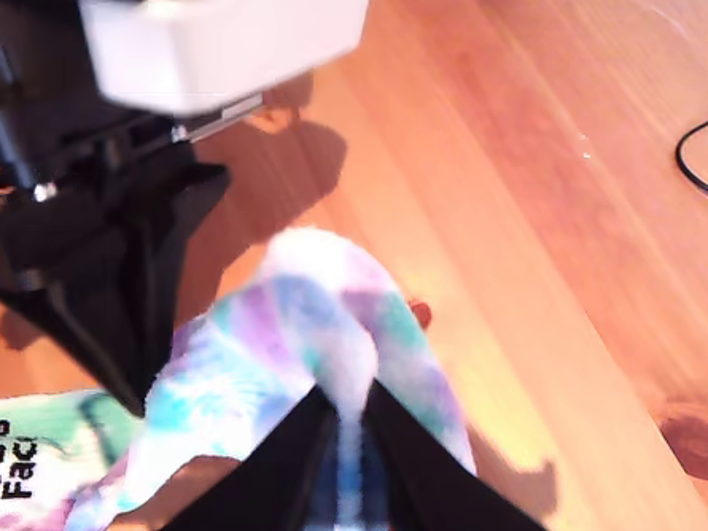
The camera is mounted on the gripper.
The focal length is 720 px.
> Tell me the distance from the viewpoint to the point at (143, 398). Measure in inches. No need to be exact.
9 inches
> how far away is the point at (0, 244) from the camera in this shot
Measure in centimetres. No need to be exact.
17 centimetres
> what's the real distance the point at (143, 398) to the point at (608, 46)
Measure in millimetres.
324 millimetres
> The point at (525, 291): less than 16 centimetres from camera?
no
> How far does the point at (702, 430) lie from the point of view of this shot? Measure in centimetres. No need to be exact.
33 centimetres
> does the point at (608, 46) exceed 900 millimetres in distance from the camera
no
